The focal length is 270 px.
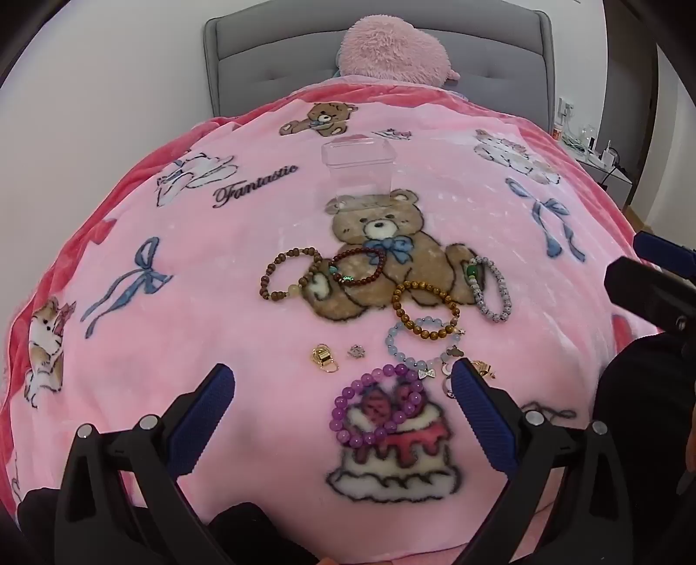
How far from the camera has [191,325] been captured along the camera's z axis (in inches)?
9.79

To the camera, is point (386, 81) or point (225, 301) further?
point (386, 81)

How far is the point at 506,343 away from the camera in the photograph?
8.20 inches

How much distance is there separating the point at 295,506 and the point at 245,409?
3.50 inches

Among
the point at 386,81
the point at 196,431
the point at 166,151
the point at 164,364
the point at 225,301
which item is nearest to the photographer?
the point at 196,431

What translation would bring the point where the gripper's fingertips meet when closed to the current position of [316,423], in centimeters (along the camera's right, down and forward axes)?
(-2.1, 6.4, 5.5)

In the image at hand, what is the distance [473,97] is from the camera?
73.4 centimetres

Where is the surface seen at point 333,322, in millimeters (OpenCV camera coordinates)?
(-10, 27, 242)

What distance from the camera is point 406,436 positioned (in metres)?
0.17

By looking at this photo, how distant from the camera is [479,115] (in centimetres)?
61.3

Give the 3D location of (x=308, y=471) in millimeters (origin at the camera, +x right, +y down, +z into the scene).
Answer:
(-26, 129, 161)

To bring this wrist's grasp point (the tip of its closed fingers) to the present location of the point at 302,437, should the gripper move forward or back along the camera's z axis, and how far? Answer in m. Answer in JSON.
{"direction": "forward", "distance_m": 0.047}

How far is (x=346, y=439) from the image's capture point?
6.92 inches

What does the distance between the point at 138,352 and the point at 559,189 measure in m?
0.72

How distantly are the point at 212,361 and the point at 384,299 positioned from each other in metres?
0.17

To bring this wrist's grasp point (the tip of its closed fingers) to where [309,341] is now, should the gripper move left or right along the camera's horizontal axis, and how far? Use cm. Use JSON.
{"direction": "left", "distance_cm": 3.0}

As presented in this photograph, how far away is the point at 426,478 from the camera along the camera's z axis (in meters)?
0.15

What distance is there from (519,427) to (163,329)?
0.31m

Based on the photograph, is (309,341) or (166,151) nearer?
(309,341)

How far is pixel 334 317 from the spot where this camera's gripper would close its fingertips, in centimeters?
11.6

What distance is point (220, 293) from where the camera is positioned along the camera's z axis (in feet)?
0.91

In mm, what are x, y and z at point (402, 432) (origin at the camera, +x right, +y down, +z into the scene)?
(43, 103, 175)

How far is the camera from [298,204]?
377mm

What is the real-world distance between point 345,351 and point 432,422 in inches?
3.69

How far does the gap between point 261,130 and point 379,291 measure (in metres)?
0.63

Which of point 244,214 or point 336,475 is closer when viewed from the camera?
point 336,475

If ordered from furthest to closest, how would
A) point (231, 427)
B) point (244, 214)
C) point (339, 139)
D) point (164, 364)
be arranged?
point (339, 139) → point (244, 214) → point (164, 364) → point (231, 427)
